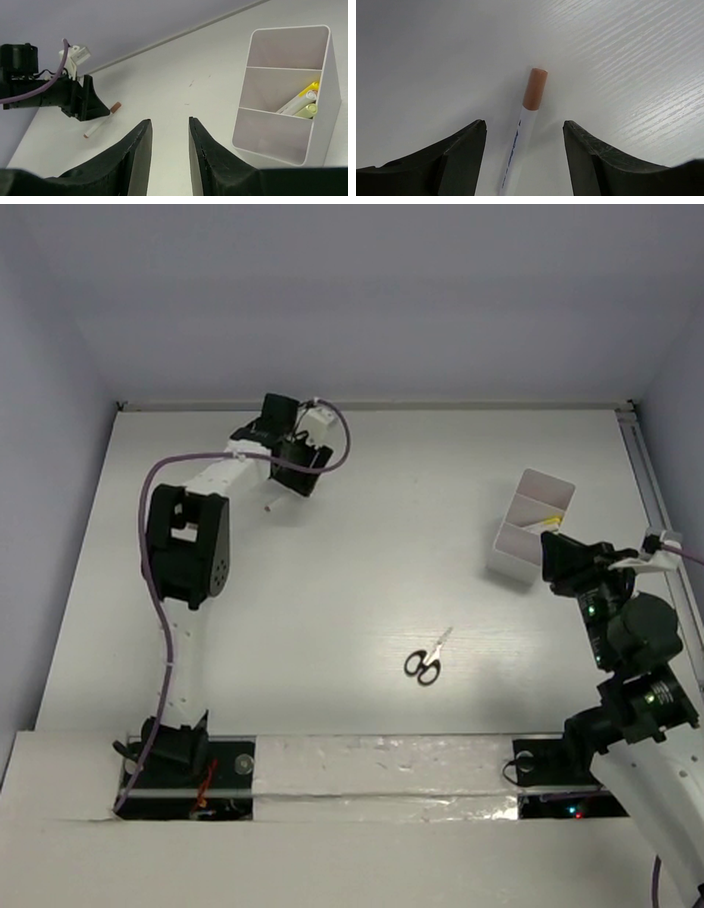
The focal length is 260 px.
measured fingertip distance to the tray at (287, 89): 0.228 m
